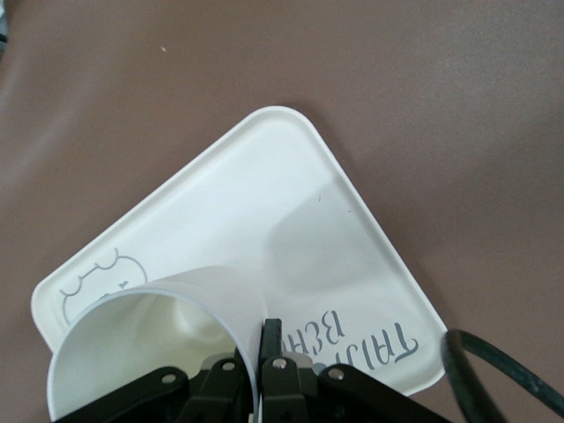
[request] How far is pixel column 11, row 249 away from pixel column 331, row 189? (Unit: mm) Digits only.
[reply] 312
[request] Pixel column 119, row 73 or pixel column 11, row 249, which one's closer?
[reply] pixel column 119, row 73
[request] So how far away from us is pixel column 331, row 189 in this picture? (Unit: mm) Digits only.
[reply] 239
